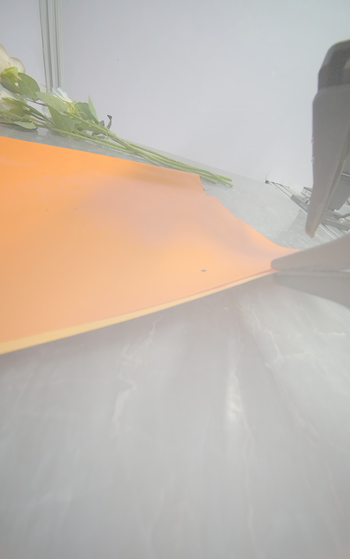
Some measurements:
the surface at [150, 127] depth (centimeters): 64.6
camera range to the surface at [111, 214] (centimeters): 13.9
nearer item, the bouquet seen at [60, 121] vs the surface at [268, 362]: surface at [268, 362]
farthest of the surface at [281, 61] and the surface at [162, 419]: surface at [281, 61]
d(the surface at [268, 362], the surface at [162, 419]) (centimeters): 5.3
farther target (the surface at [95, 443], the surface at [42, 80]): surface at [42, 80]
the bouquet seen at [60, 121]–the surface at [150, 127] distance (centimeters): 34.2
